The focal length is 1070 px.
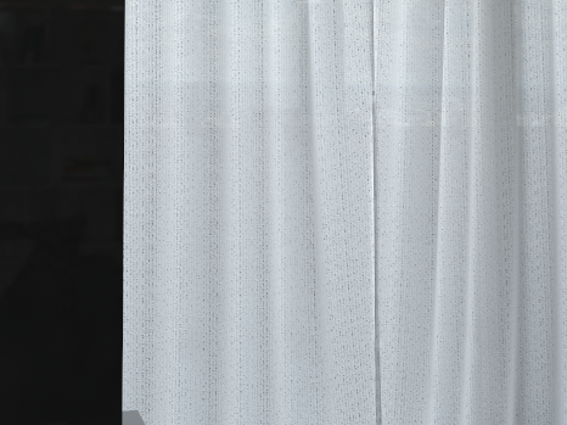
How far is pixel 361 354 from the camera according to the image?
2.91 m

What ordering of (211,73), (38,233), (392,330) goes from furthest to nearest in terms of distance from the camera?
(392,330), (211,73), (38,233)

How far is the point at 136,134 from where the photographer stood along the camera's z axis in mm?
2745

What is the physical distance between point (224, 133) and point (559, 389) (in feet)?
3.94

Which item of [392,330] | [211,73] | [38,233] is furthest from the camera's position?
[392,330]

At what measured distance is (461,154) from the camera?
9.64 feet

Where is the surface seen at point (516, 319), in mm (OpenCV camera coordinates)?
(648, 296, 3024)

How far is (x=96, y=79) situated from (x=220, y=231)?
1.39 meters

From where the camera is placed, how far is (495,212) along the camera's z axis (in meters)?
2.98

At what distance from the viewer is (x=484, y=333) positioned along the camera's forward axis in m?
3.01

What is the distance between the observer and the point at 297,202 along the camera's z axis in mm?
2824

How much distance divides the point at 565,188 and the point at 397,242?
54cm

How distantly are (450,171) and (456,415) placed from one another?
654mm

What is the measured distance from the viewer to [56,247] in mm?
1390

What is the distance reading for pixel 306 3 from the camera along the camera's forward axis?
9.09 ft

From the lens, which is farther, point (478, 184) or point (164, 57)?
point (478, 184)

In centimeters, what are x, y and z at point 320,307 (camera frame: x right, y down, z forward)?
(10, 24, 285)

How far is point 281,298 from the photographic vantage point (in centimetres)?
287

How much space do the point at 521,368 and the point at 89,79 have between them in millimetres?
1990

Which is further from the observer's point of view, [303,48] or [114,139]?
[303,48]

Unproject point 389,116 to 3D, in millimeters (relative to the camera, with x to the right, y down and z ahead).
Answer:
(288, -259, 2896)

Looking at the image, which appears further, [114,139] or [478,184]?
[478,184]

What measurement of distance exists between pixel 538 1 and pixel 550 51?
0.15m
